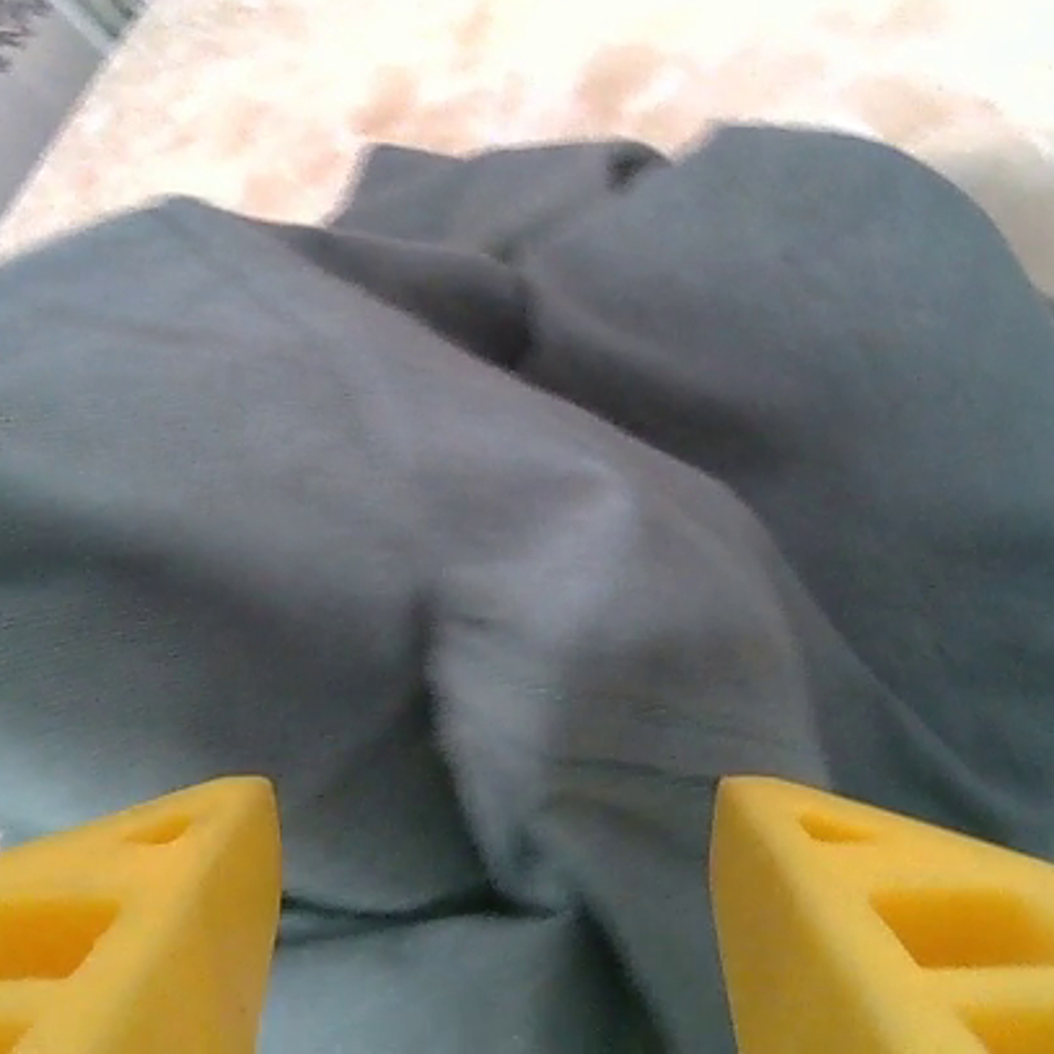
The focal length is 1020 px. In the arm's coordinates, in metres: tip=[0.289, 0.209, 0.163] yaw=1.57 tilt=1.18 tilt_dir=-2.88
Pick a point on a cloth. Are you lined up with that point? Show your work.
Cloth: pixel (545, 495)
Where the gripper would land if it went straight down: (908, 1028)
Offset right in the picture ≈ -0.001 m
Offset up in the picture ≈ 0.046 m
Picture right, in the arm's axes = (cos(yaw), sin(yaw)) = (cos(1.57), sin(1.57)) = (0.001, 1.000)
Picture up, in the arm's axes = (-sin(yaw), cos(yaw)) = (-1.000, 0.001)
Move = offset right × picture right + offset up × picture up = -0.001 × (0.001, 1.000) + 0.046 × (-1.000, 0.001) = (-0.046, -0.001) m
Goal = tip + move = (0.289, 0.209) + (-0.046, -0.001) = (0.243, 0.208) m
Distance to move = √((-0.046)² + (-0.001)²) = 0.046 m
Lined up (within 0.02 m)? 0.046 ≥ 0.02, so no
